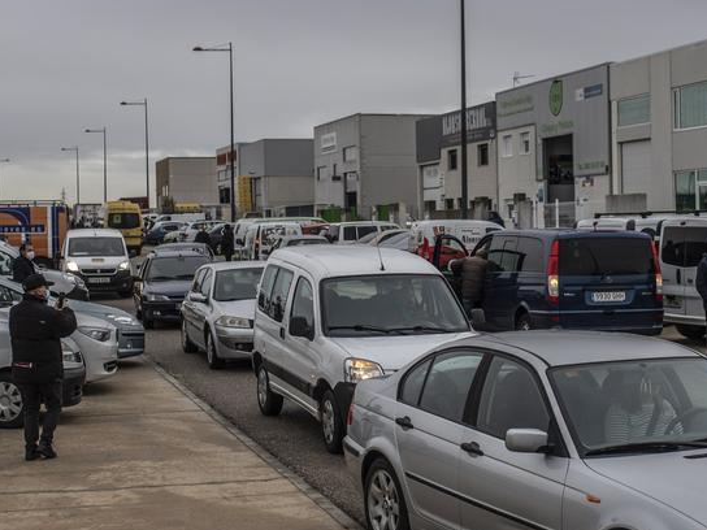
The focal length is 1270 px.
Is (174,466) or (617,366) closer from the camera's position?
(617,366)

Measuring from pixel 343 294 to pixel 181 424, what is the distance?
2.74 metres

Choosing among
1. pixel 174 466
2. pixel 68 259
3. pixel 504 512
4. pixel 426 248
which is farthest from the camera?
pixel 68 259

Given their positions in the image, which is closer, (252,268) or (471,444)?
(471,444)

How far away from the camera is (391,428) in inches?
313

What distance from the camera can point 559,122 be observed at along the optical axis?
5370 cm

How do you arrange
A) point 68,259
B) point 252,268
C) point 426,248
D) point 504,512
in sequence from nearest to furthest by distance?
point 504,512 → point 252,268 → point 426,248 → point 68,259

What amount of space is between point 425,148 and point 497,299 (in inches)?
2074

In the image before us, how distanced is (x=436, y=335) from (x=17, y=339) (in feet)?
12.2

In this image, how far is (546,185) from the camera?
5440 centimetres

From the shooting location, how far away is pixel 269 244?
3600cm

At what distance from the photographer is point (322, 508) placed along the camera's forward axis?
944 centimetres

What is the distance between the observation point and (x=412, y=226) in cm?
3154

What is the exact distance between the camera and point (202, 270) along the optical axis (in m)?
21.5

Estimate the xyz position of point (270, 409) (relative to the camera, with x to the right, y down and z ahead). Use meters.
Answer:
(-0.89, 1.59, 14.13)

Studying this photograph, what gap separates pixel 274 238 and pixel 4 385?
2223 cm

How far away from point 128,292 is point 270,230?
4.42m

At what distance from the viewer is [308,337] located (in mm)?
12141

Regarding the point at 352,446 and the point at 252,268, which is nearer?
the point at 352,446

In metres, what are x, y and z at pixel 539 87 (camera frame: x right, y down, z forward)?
(8.16, -7.78, 55.12)

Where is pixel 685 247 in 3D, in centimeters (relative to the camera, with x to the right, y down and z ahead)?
(540, -28, 2030)

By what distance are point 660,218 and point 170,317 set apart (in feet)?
34.1

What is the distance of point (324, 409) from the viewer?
11.8 metres
